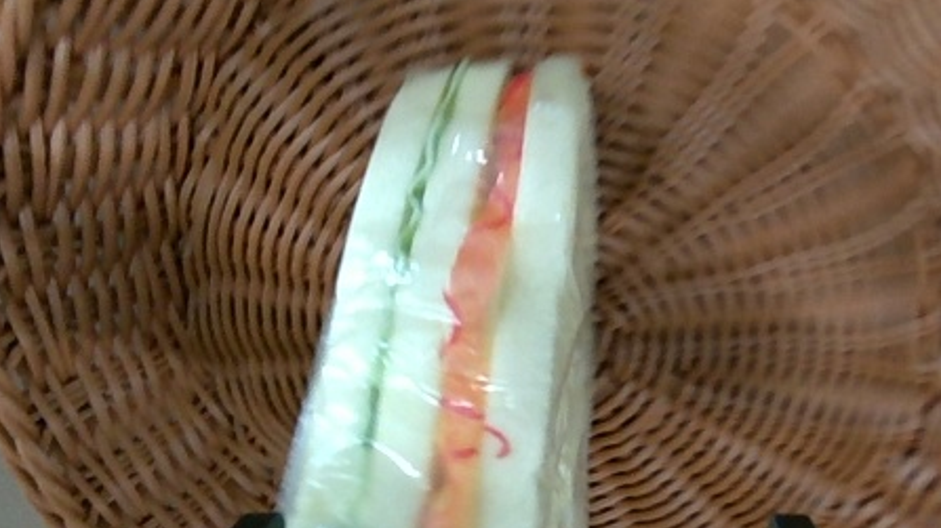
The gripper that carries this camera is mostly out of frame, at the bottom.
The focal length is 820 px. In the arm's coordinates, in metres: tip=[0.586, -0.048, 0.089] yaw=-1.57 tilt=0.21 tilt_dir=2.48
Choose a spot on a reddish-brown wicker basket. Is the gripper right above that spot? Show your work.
Reddish-brown wicker basket: pixel (895, 308)
Going straight down, the gripper lands at: (534, 526)
Error right in the image ≈ 0.084 m
Error up in the image ≈ 0.019 m
Image right, in the arm's axes = (cos(yaw), sin(yaw)) = (cos(-1.57), sin(-1.57)) = (0.001, -1.000)
Image up, in the arm's axes = (-sin(yaw), cos(yaw)) = (1.000, 0.001)
Move = error right × image right + error up × image up = 0.084 × (0.001, -1.000) + 0.019 × (1.000, 0.001) = (0.019, -0.084) m
Goal = tip + move = (0.586, -0.048) + (0.019, -0.084) = (0.605, -0.132) m
Length of the move = √(0.019² + (-0.084)²) = 0.086 m
Lined up (within 0.02 m)? 0.086 ≥ 0.02, so no
